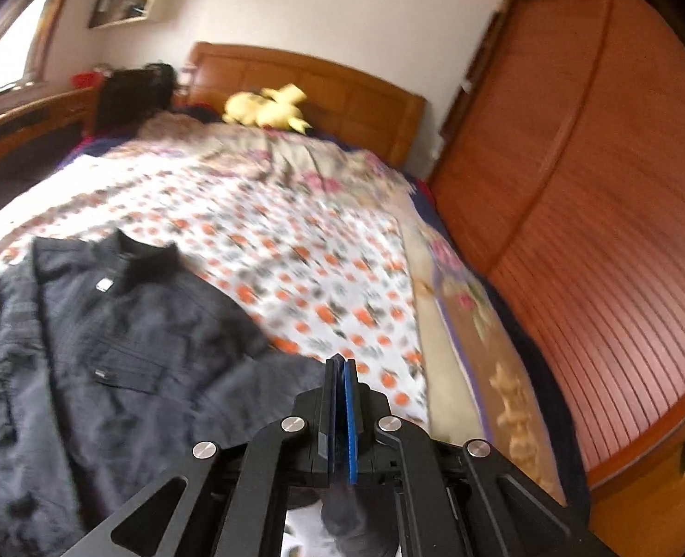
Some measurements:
Q1. am i right that the point at (397, 116) is further from camera than the point at (183, 388)
1) No
2) Yes
A1. 2) Yes

Q2. Say the depth of the point at (189, 193).
1) 1.185 metres
2) 0.663 metres
A2. 2) 0.663 metres

Q3. I'd like the distance from the camera to the point at (217, 109).
1) 1.320 metres
2) 0.682 metres
A3. 1) 1.320 metres

Q4. Estimate the camera's range to the point at (134, 276).
1) 1.308 metres
2) 0.682 metres
3) 0.356 metres
A4. 3) 0.356 metres

Q5. Check if the point at (148, 98) is closer to camera than the point at (278, 286).
1) Yes
2) No
A5. 2) No

